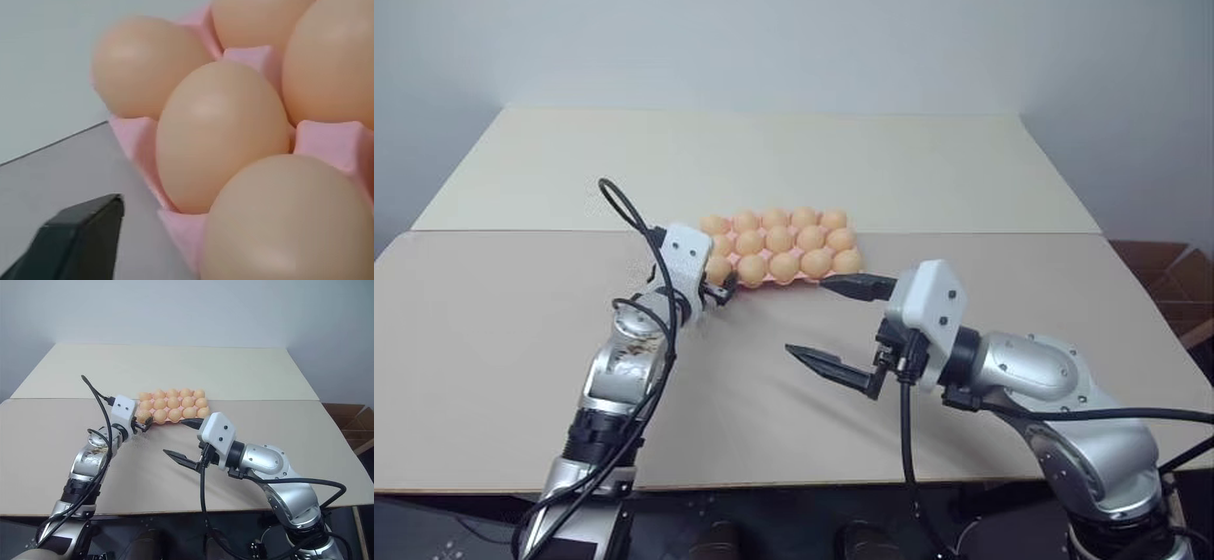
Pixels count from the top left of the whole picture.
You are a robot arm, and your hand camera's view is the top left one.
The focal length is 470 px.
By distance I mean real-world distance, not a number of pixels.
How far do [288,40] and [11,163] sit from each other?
0.400 ft

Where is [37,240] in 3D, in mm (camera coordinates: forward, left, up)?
(76, 24, -16)

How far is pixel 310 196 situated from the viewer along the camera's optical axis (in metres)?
0.096

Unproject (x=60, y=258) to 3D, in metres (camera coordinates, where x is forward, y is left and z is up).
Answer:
(0.071, 0.019, -0.018)

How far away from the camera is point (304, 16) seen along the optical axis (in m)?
0.140

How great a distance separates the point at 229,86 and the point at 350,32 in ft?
0.121

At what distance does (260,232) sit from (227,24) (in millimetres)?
98

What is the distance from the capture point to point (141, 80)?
0.154m

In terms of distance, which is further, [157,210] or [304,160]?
[157,210]

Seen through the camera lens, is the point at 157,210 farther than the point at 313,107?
Yes

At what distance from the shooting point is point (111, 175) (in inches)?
7.01

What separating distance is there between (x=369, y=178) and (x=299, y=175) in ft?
0.092

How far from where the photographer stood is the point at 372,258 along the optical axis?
0.093 meters

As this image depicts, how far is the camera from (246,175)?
10.7 cm

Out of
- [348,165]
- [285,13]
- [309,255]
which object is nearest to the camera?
[309,255]

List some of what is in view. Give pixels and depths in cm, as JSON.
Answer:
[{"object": "egg carton", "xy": [339, 139], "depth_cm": 12.1}]

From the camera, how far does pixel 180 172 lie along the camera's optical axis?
128mm

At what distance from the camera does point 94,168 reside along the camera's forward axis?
183mm
